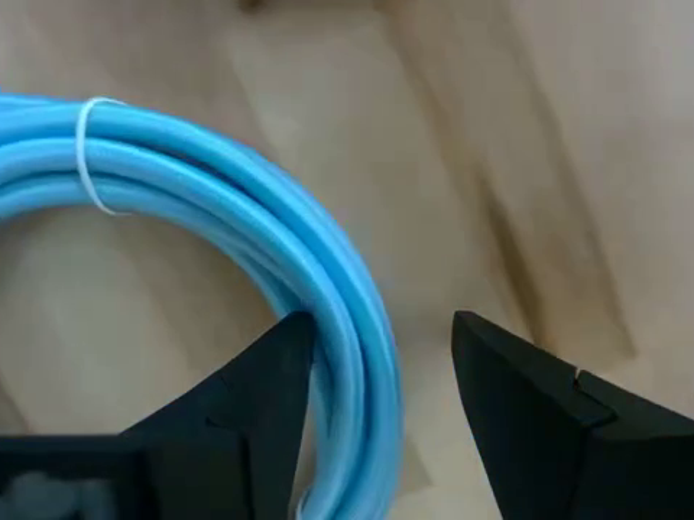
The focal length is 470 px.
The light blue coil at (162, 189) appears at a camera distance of 10 centimeters.
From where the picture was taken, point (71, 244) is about 11 centimeters away.
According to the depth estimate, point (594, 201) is 10 centimeters from the camera.
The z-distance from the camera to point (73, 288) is 11 centimeters.
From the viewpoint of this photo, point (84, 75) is 10 centimeters away.
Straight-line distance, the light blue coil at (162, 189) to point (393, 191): 5 centimeters.
